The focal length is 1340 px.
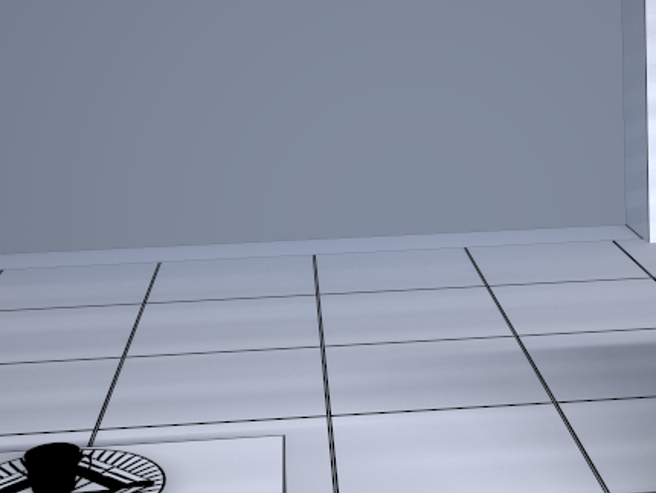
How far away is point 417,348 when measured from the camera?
165 inches

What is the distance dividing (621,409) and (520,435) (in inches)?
12.7

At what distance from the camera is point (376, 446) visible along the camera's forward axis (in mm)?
3452

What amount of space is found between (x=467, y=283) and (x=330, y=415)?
137 cm

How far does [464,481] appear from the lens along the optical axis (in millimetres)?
3218

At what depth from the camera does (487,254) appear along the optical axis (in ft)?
17.5

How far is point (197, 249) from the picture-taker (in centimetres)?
562

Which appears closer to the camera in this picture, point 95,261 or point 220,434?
point 220,434

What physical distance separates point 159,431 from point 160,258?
6.30ft

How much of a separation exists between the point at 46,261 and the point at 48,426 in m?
1.90

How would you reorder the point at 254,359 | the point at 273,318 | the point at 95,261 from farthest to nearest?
1. the point at 95,261
2. the point at 273,318
3. the point at 254,359

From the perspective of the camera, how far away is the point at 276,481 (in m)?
2.26

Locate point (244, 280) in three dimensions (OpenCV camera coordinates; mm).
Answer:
(-304, 116, 5092)

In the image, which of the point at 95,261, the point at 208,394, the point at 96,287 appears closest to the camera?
the point at 208,394

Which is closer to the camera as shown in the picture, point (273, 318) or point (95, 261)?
point (273, 318)

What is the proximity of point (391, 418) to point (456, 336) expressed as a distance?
728 mm

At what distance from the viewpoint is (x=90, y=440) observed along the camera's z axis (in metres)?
3.59

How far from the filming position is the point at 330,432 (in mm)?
3568

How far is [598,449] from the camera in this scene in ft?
11.0

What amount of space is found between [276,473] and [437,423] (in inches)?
52.8

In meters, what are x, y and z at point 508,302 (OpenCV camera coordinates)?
(0.62, 0.19, 4.64)

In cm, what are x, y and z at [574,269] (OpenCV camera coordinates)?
(92, 8, 504)
